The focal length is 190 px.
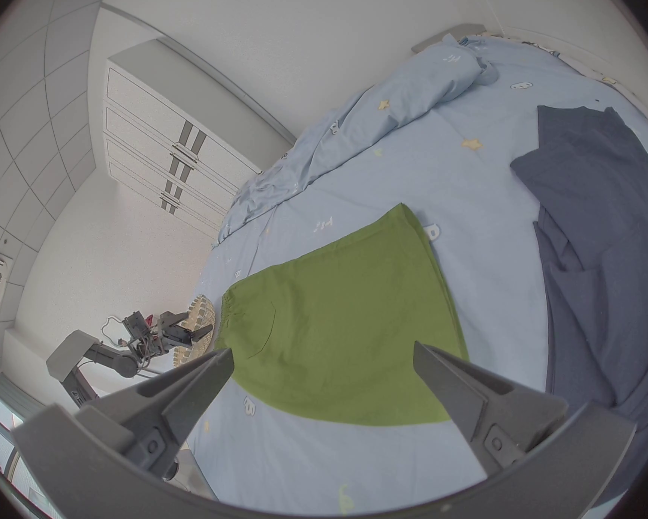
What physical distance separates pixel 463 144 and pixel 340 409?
0.432 m

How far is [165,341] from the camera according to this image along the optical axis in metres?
0.386

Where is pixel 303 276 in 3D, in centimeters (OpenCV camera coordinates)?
(-3.8, 3.1, 36.6)

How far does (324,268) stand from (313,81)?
146.4 cm

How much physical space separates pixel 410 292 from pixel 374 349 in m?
0.076

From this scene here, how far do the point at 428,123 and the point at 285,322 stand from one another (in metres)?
0.509

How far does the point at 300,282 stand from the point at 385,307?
18.0 centimetres

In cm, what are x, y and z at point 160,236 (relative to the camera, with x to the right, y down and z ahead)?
(-217.3, -29.0, 209.2)

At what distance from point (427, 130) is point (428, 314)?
379 millimetres

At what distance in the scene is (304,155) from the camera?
625 mm

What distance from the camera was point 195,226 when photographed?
216.4cm

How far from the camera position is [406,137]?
37.6 cm

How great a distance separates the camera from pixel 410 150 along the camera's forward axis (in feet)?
1.136

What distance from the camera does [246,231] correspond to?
2.809 ft

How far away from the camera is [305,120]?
1.359 meters

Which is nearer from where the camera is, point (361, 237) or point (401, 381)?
point (401, 381)

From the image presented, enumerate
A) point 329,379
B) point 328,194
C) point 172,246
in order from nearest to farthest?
point 329,379 → point 328,194 → point 172,246

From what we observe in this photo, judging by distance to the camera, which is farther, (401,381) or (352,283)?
(352,283)

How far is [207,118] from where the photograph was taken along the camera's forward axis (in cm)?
99.5

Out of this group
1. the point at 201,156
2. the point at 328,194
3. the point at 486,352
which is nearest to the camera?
the point at 486,352

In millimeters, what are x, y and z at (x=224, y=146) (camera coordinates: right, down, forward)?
(-679, -772, 1112)

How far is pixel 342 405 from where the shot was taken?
193 millimetres

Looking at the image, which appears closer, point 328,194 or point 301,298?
point 301,298
